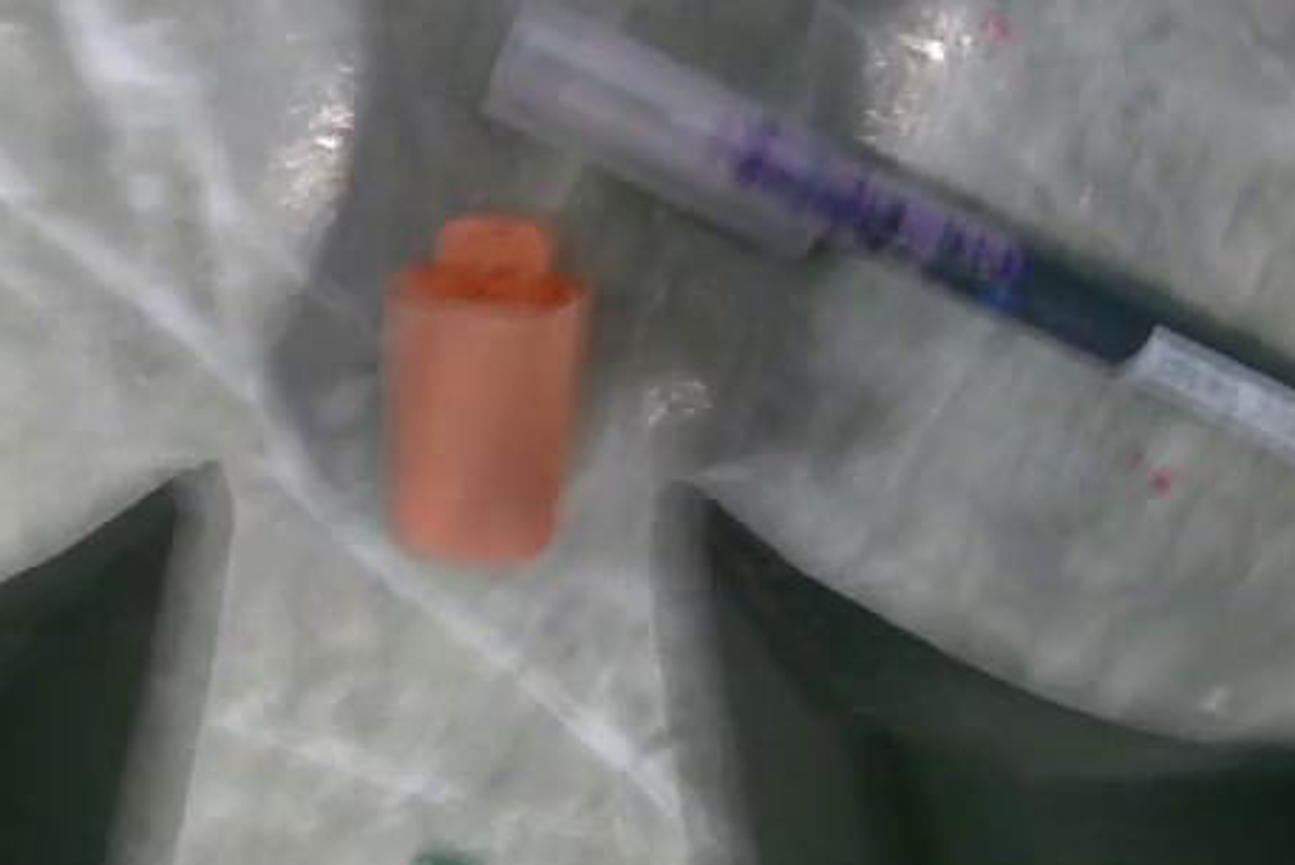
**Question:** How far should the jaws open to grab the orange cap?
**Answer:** roughly 23 millimeters

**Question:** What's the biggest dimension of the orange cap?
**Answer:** About 45 millimeters.

